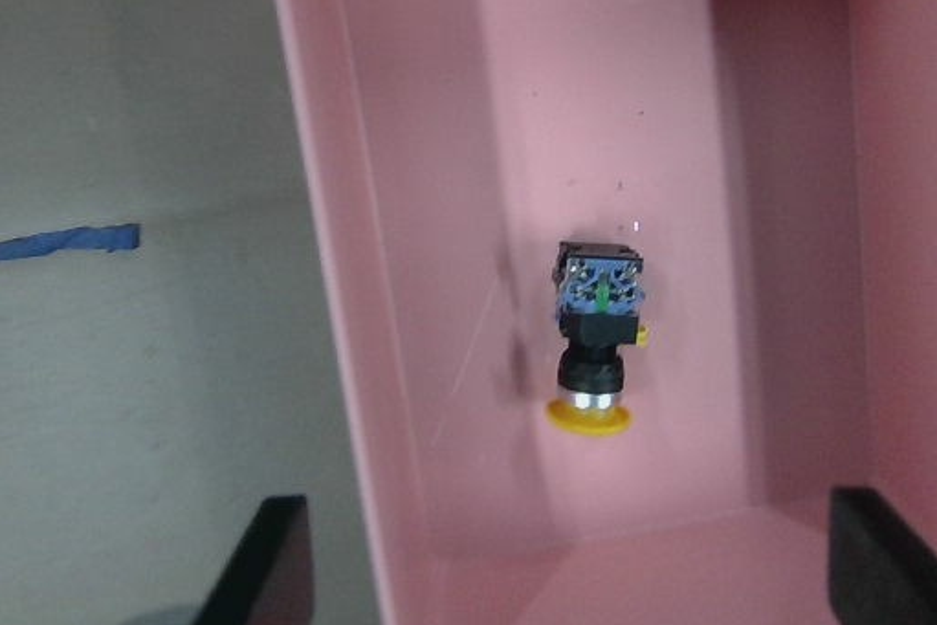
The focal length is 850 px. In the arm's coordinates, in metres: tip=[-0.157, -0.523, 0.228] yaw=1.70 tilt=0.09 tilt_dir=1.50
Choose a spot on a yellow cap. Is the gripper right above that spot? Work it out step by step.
Yellow cap: pixel (593, 422)
Going straight down, the gripper lands at: (486, 275)
Offset right in the picture ≈ 0.042 m
Offset up in the picture ≈ -0.060 m
Picture right, in the arm's axes = (cos(yaw), sin(yaw)) = (cos(1.70), sin(1.70)) = (-0.129, 0.992)
Picture up, in the arm's axes = (-sin(yaw), cos(yaw)) = (-0.992, -0.129)
Move = offset right × picture right + offset up × picture up = 0.042 × (-0.129, 0.992) + (-0.060) × (-0.992, -0.129) = (0.054, 0.049) m
Goal = tip + move = (-0.157, -0.523) + (0.054, 0.049) = (-0.103, -0.474) m
Distance to move = √(0.054² + 0.049²) = 0.073 m
Lined up (within 0.02 m)? 0.073 ≥ 0.02, so no
